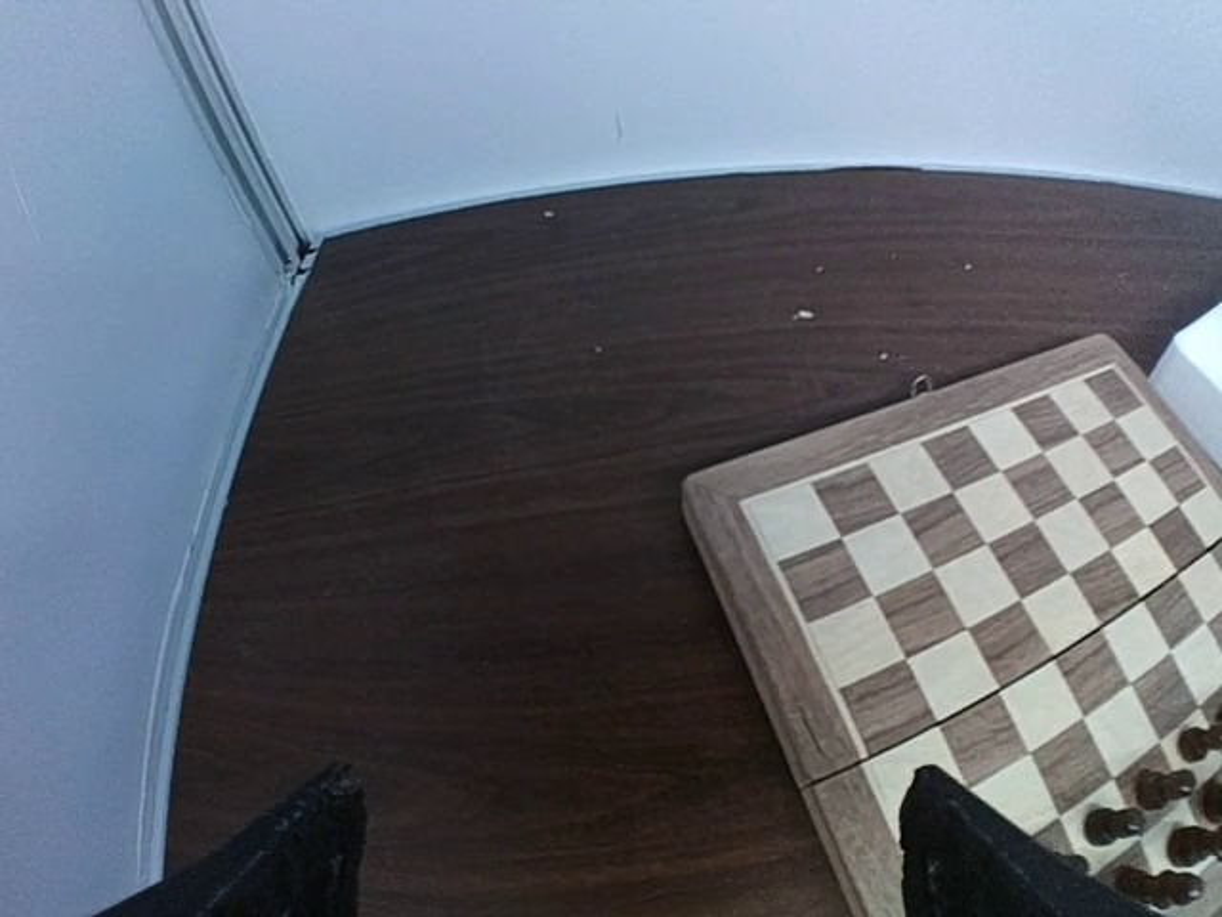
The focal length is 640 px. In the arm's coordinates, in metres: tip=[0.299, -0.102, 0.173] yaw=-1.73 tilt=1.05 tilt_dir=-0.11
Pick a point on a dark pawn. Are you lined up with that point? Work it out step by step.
Dark pawn: at (1104, 826)
Spot straight below the gripper: (668, 850)
Error right in the image ≈ 0.167 m
Error up in the image ≈ -0.017 m (as if seen from straight overhead; perspective puts the point's pixel above the landing spot)
Image right, in the arm's axes = (cos(yaw), sin(yaw)) = (cos(-1.73), sin(-1.73)) = (-0.159, -0.987)
Image up, in the arm's axes = (-sin(yaw), cos(yaw)) = (0.987, -0.159)
Move = error right × image right + error up × image up = 0.167 × (-0.159, -0.987) + (-0.017) × (0.987, -0.159) = (-0.043, -0.162) m
Target = tip + move = (0.299, -0.102) + (-0.043, -0.162) = (0.256, -0.264) m
Distance to move = √((-0.043)² + (-0.162)²) = 0.168 m
Lined up (within 0.02 m)? 0.168 ≥ 0.02, so no
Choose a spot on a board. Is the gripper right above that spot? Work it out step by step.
Board: at (969, 574)
Spot straight below the gripper: (668, 850)
Error right in the image ≈ 0.132 m
Error up in the image ≈ 0.099 m
Image right, in the arm's axes = (cos(yaw), sin(yaw)) = (cos(-1.73), sin(-1.73)) = (-0.159, -0.987)
Image up, in the arm's axes = (-sin(yaw), cos(yaw)) = (0.987, -0.159)
Move = error right × image right + error up × image up = 0.132 × (-0.159, -0.987) + 0.099 × (0.987, -0.159) = (0.077, -0.146) m
Target = tip + move = (0.299, -0.102) + (0.077, -0.146) = (0.376, -0.248) m
Distance to move = √(0.077² + (-0.146)²) = 0.165 m
Lined up (within 0.02 m)? 0.165 ≥ 0.02, so no
